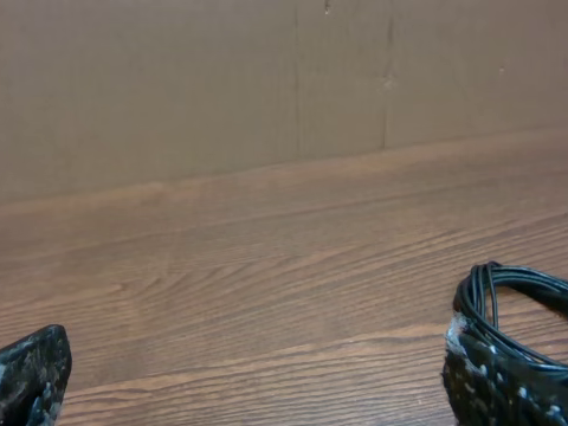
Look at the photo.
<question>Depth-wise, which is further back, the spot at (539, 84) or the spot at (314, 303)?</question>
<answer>spot at (539, 84)</answer>
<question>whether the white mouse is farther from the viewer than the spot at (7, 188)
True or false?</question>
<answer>white mouse not found</answer>
